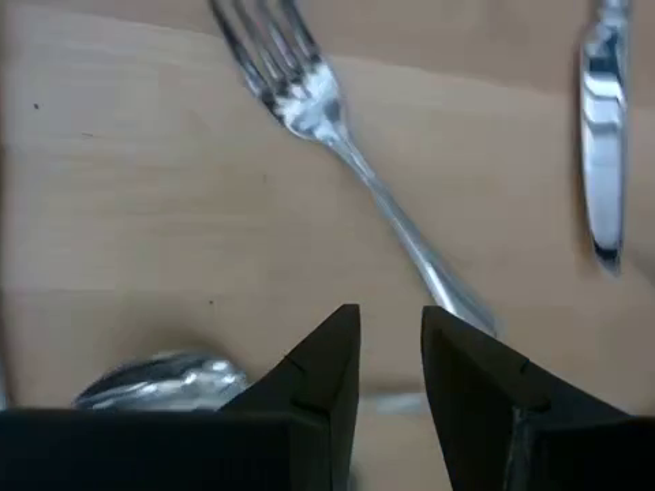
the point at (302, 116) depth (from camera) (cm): 16.3
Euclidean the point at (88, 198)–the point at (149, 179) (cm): 2.2
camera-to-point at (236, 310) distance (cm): 17.5
